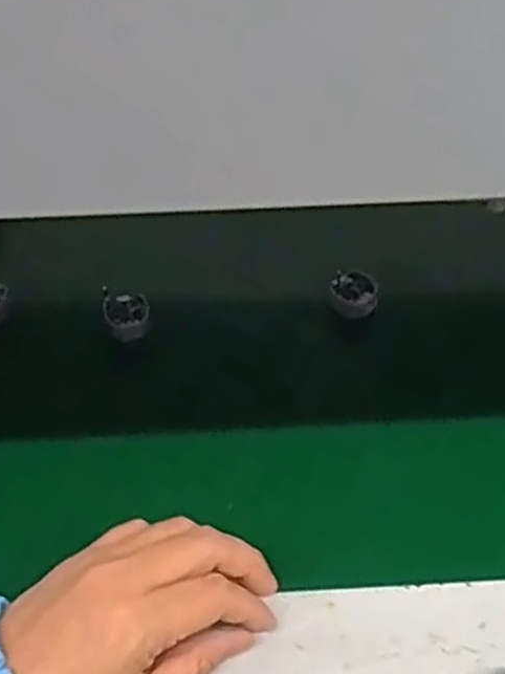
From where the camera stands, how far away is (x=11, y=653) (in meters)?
0.325

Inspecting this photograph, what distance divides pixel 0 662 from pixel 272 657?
121mm

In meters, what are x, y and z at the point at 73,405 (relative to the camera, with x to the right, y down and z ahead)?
(-0.117, 0.045, 0.546)

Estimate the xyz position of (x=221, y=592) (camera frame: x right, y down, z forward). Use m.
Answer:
(-0.013, 0.108, 0.346)

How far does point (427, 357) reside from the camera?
0.649 metres

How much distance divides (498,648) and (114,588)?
180mm

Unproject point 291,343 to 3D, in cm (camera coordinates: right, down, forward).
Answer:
(2.9, 0.5, 62.4)

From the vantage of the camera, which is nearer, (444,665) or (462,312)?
(444,665)

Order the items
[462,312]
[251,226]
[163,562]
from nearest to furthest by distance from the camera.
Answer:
[163,562], [251,226], [462,312]

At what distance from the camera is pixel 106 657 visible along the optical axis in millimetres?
318

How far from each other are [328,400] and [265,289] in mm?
105

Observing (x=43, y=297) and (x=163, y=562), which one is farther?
(x=43, y=297)

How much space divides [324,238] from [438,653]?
321 millimetres

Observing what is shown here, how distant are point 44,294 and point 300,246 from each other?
0.621 feet

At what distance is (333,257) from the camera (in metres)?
0.614

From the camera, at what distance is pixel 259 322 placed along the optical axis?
609 mm

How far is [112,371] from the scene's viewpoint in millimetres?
557

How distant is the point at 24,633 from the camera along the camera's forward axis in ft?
1.087

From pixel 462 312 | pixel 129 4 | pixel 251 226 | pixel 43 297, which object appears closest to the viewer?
pixel 129 4

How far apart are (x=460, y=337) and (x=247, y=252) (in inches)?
7.25

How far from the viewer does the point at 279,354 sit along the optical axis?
2.046 feet

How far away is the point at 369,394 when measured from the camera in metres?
0.651

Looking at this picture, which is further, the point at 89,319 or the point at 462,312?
the point at 462,312
